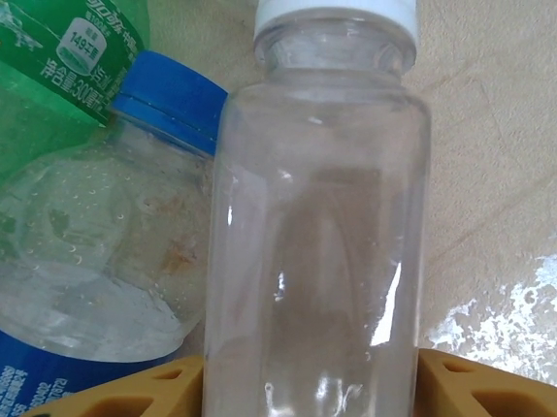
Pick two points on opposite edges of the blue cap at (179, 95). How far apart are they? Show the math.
Physical span ≈ 1.7 cm
Opposite edges: (161, 132), (192, 70)
Span in the image = sqrt((192 - 161)^2 + (132 - 70)^2) = 69 px
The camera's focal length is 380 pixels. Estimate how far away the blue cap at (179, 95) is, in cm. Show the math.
Depth = focal length * physical span / span in the image = 380 * 1.7 / 69 = 9.4 cm
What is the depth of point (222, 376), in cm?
7.2
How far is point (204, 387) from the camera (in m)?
0.076
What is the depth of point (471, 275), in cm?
12.5
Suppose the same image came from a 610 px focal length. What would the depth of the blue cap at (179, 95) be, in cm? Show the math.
Depth = focal length * physical span / span in the image = 610 * 1.7 / 69 = 15.0 cm
